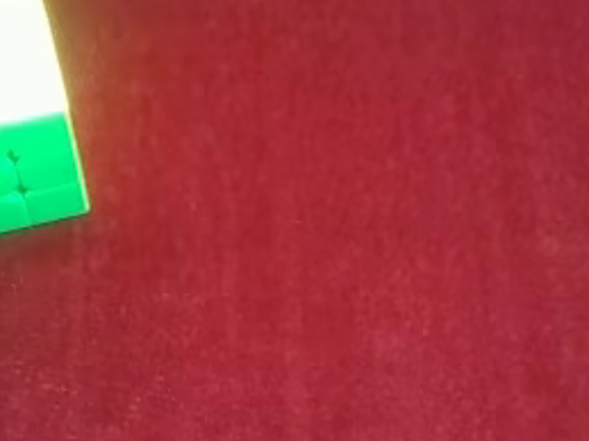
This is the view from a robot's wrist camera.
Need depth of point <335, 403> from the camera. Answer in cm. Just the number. 39.3
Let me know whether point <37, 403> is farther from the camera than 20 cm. Yes
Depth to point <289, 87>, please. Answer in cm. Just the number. 45.2
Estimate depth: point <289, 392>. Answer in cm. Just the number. 39.4
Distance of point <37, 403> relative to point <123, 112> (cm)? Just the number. 10.4
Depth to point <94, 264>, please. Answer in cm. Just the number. 41.6
